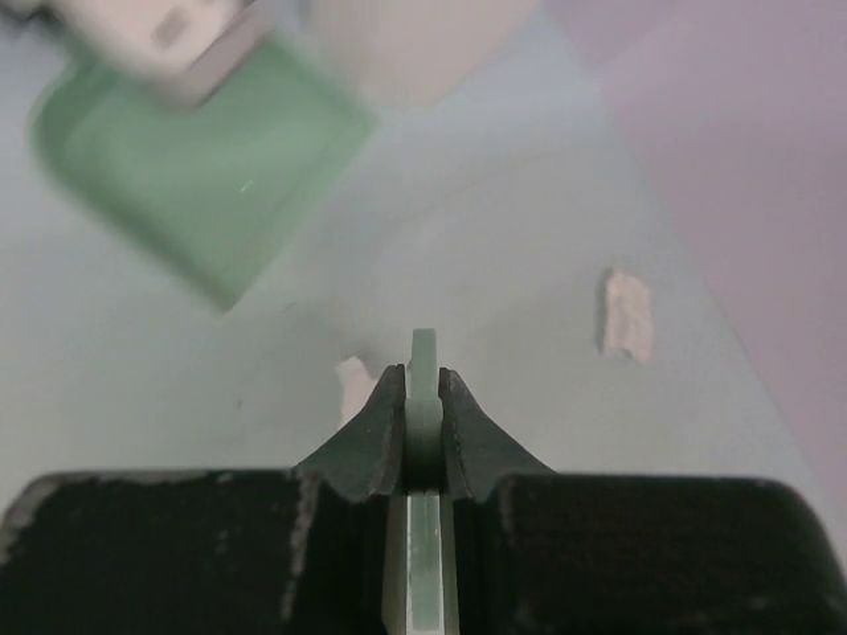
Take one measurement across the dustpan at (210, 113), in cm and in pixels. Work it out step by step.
Physical size ≈ 13.3 cm
Edges: (122, 227), (269, 39)
Apparent size = √((269 − 122)² + (227 − 39)²) = 239 px
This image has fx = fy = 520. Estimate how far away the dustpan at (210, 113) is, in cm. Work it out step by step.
Distance from the camera = focal length × physical size ÷ apparent size = 520 × 13.3 ÷ 239 = 28.9 cm
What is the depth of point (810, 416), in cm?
57.1
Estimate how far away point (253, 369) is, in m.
0.356
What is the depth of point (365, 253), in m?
0.420
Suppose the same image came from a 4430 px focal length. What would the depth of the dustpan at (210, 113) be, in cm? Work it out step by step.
Distance from the camera = focal length × physical size ÷ apparent size = 4430 × 13.3 ÷ 239 = 246.5 cm
